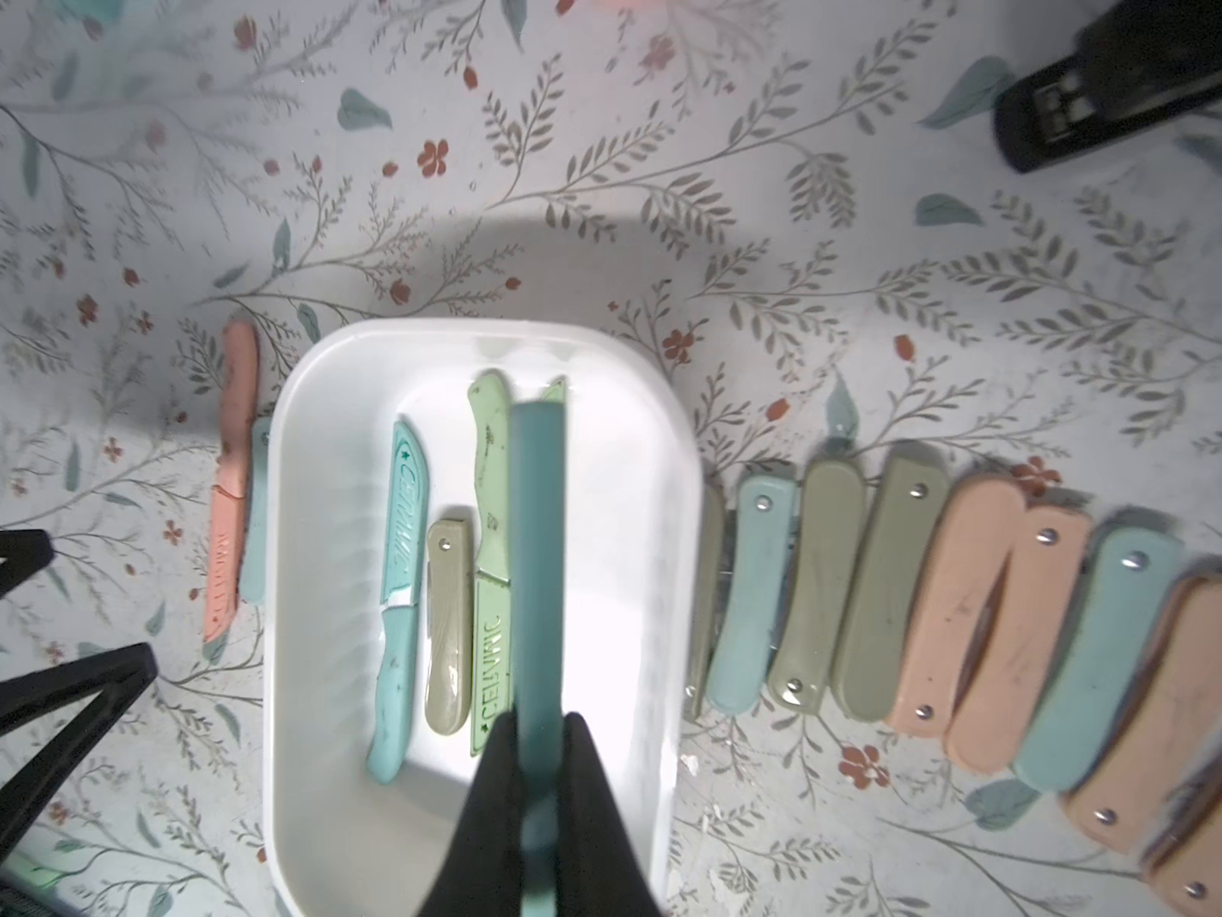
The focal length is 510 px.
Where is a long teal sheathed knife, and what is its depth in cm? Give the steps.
Position in the image: (408, 460)
Edges: (386, 782), (414, 435)
Size in pixels = √((414 - 386)² + (782 - 435)²) = 348 px
True size ≈ 16.6 cm
Distance = focal length · true size / size in pixels = 510 · 16.6 / 348 = 24.3 cm
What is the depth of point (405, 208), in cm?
25.5
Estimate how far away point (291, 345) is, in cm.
27.7
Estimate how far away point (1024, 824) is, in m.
0.201
